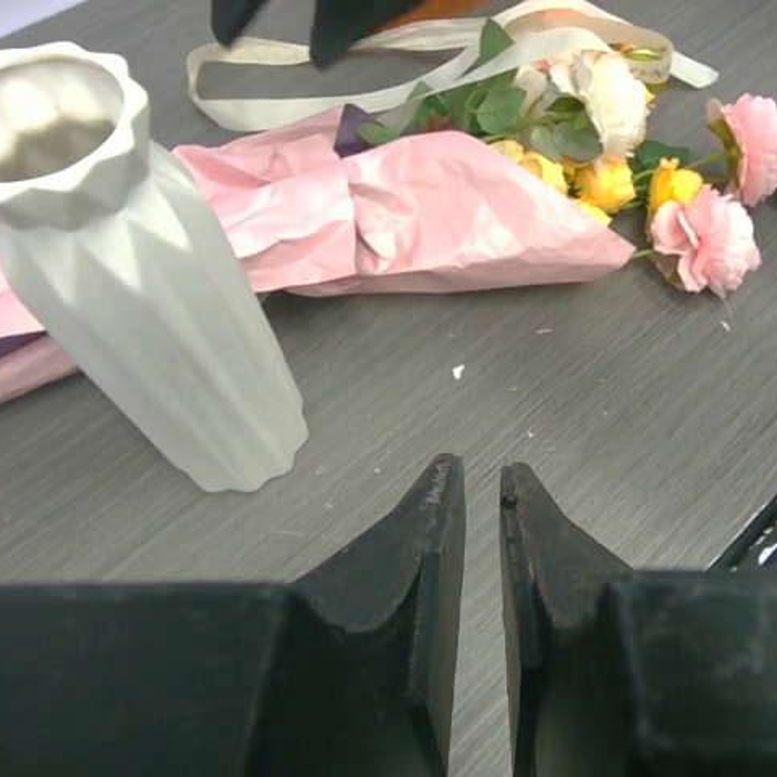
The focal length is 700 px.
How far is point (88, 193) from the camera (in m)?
0.214
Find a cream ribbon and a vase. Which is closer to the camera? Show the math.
Cream ribbon: pixel (554, 31), depth ≈ 44.7 cm
Vase: pixel (29, 141), depth ≈ 24.3 cm
Depths: 24.3 < 44.7
Closer to the camera: vase
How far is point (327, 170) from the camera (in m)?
0.416
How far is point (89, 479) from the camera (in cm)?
40.8
